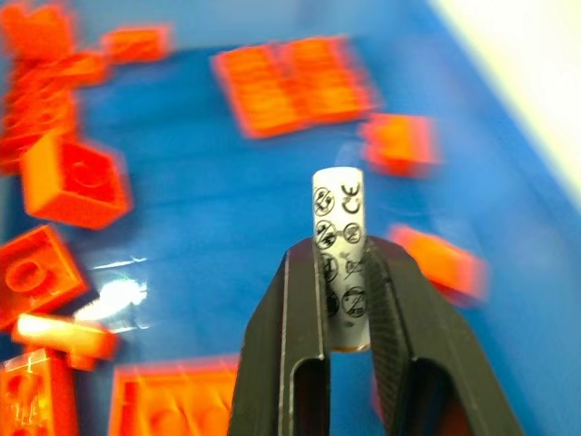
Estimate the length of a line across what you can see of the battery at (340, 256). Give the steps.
Actual span ≈ 4.9 cm
Endpoints: (337, 167), (344, 350)
Span in pixels = √((344 − 337)² + (350 − 167)²) = 183 px
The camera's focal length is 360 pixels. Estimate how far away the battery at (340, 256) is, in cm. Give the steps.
Depth = focal length × actual span ÷ span in pixels = 360 × 4.9 ÷ 183 = 9.6 cm
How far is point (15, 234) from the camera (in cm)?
15.8
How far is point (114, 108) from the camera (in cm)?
20.2
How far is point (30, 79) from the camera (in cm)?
20.1
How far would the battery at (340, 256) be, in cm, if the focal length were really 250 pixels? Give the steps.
Depth = focal length × actual span ÷ span in pixels = 250 × 4.9 ÷ 183 = 6.7 cm
